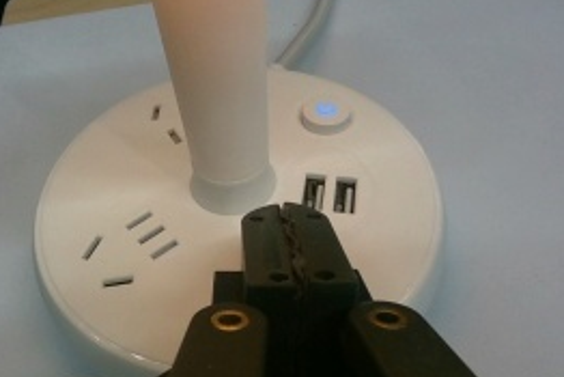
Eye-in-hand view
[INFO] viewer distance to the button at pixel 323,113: 0.150 meters.
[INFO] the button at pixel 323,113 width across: 0.015 meters.
